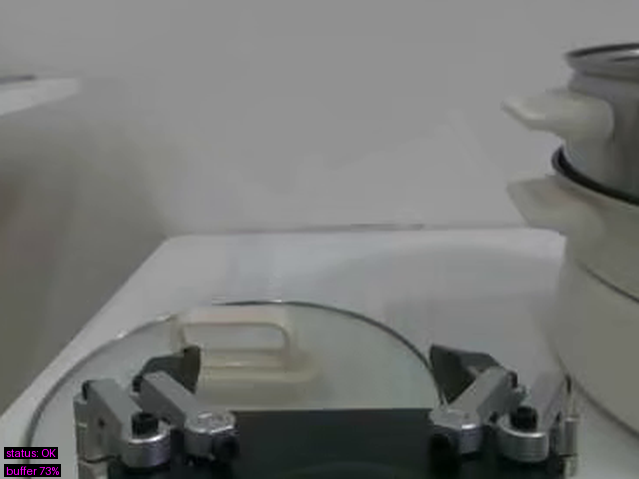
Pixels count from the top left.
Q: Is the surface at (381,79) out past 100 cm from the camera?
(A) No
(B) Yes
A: (A)
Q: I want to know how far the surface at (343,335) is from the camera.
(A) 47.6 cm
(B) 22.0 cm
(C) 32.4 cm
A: (A)
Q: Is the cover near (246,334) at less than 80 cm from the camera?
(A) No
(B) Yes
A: (B)
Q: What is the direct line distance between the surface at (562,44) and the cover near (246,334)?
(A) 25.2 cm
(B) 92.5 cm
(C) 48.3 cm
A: (C)
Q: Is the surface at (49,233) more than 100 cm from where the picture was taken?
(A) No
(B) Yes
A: (A)
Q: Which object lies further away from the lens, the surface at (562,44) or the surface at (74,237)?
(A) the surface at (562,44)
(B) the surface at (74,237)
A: (B)
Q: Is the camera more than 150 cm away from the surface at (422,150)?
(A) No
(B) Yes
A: (A)
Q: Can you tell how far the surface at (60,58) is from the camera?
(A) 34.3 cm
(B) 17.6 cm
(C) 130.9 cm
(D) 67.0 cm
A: (D)
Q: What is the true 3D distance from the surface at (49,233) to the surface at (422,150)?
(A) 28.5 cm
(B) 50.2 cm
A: (B)
